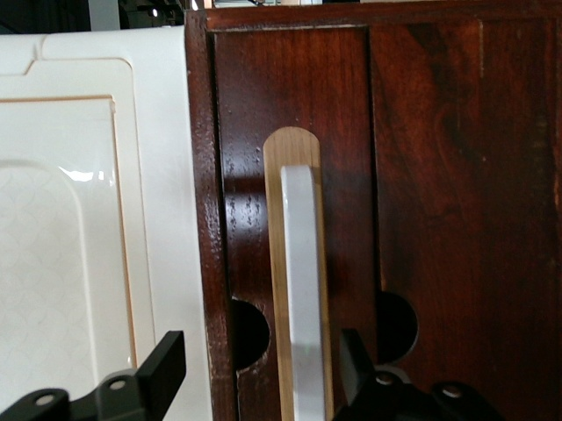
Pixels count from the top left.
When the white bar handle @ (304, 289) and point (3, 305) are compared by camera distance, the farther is point (3, 305).
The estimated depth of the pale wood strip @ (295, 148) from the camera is 0.170 metres.
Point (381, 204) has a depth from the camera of 0.176 metres.
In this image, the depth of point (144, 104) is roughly 0.174 metres.
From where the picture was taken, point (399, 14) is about 0.167 metres away.
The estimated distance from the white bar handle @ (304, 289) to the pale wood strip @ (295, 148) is 0.069 metres.
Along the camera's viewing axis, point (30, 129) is 0.175 metres out.
